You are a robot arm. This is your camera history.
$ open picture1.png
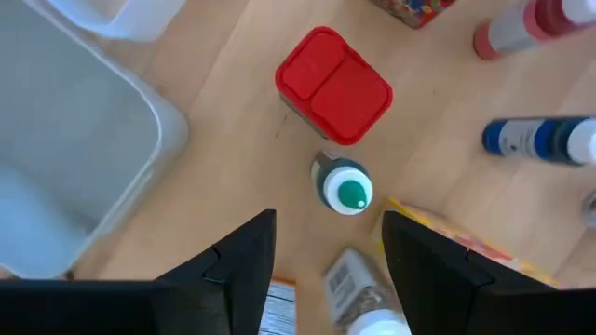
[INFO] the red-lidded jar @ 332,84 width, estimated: 0.066 m.
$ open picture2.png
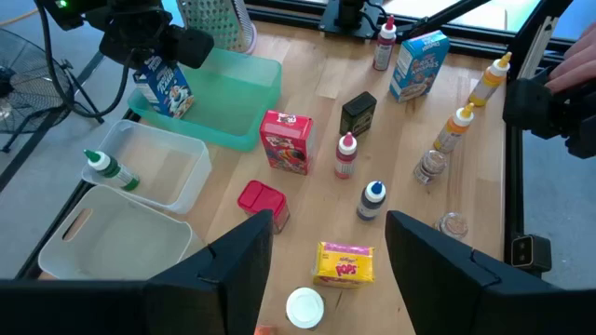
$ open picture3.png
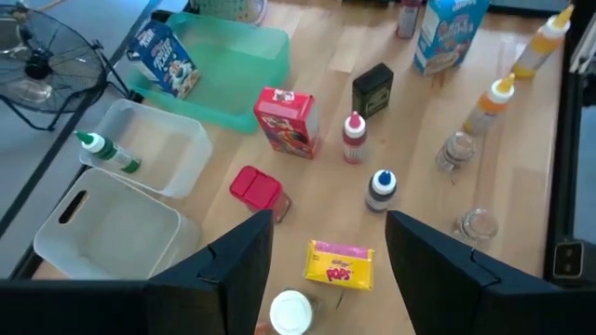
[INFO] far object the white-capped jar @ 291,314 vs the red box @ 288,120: The red box.
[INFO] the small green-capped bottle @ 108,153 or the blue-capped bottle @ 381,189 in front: The blue-capped bottle.
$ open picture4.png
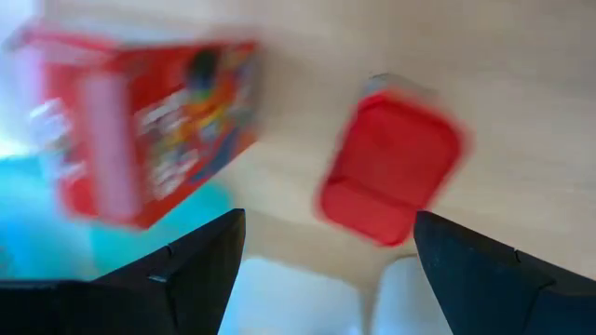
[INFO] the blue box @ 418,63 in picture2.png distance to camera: 0.525 m.
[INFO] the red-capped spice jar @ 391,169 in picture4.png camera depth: 0.126 m.
